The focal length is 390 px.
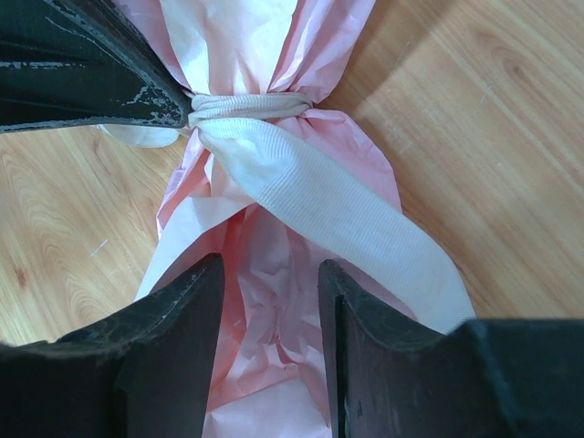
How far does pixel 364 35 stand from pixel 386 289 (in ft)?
0.337

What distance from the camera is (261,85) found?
0.445 ft

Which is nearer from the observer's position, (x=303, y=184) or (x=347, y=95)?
(x=303, y=184)

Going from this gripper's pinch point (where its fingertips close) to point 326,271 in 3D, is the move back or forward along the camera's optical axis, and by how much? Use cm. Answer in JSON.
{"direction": "back", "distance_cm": 2.5}

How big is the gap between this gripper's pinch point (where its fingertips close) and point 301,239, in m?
0.016

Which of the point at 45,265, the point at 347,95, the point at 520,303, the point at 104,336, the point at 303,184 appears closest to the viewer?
the point at 104,336

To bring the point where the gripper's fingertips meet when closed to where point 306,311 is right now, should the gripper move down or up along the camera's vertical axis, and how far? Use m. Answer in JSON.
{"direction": "down", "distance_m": 0.020}

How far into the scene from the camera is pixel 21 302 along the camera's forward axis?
1.010 feet

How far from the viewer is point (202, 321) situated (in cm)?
11.0

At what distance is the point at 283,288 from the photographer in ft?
0.514

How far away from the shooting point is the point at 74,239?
0.265 m

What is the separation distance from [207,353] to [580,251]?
12.7cm

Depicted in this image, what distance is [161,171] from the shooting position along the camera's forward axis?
0.720 feet

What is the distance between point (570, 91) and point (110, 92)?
15.2cm

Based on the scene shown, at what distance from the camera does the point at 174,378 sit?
0.282ft

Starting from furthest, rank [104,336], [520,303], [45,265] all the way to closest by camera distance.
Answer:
[45,265] → [520,303] → [104,336]

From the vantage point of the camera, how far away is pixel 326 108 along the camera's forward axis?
169mm

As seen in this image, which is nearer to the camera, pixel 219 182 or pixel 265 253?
pixel 219 182

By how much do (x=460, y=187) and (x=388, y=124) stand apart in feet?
0.122

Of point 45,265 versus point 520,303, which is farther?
point 45,265

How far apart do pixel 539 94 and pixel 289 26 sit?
88 mm

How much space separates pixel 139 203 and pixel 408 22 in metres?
0.172

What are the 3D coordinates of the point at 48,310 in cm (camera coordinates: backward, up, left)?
(-29.0, -6.9, 18.3)

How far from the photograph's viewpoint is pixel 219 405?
15.2 cm

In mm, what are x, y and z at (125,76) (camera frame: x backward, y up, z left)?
(-126, 47, 54)

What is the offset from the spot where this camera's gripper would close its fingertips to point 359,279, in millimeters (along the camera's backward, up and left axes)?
(13, -4, -32)

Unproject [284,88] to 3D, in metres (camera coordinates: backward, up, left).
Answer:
(-0.138, 0.046, 0.003)
